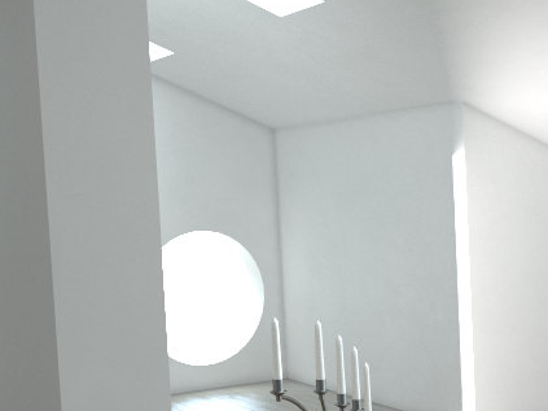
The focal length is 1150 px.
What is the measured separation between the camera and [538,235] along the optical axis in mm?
9336

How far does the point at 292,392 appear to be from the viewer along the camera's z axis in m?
11.2

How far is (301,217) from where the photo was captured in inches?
456

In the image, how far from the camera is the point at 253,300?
40.0ft

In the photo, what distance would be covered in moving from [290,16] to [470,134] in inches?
69.6

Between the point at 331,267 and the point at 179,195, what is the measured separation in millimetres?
1720

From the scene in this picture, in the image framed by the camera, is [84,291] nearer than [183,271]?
Yes

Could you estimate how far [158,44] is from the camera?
405 inches

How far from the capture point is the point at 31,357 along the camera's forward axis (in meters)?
7.48

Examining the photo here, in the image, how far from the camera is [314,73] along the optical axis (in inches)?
377

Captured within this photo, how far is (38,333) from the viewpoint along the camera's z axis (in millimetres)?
7288

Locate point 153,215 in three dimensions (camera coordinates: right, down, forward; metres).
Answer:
(-0.75, 0.07, 7.18)

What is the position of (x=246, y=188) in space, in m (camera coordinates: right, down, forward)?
(-0.28, -0.17, 11.88)

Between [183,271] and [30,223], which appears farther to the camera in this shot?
[183,271]

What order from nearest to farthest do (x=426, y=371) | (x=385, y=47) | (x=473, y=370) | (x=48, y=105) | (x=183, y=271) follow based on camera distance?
(x=48, y=105) < (x=385, y=47) < (x=473, y=370) < (x=426, y=371) < (x=183, y=271)

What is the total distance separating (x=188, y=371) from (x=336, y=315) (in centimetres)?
168

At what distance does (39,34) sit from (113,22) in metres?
0.46

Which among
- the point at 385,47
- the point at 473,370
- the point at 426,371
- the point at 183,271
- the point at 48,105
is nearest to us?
the point at 48,105

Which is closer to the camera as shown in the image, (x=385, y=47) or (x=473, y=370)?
(x=385, y=47)

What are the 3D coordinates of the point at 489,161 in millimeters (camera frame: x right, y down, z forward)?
(1710, -348, 9124)

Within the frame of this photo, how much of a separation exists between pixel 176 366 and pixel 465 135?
4.13m

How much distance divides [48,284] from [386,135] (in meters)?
4.00

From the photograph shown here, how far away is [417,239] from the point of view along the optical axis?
9.68 m
